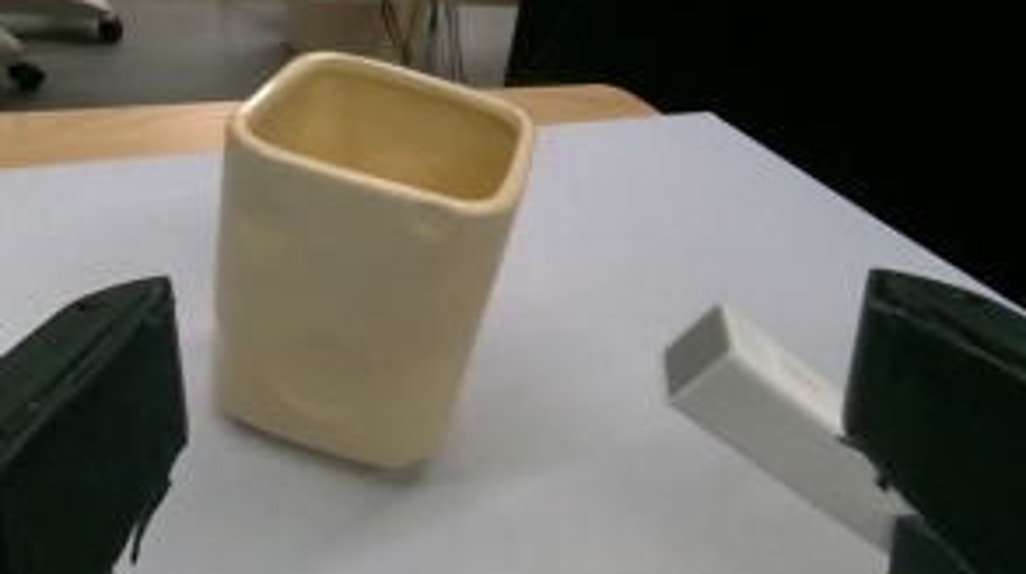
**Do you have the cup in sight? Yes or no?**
Yes.

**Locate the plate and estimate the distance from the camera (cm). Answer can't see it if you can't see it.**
can't see it

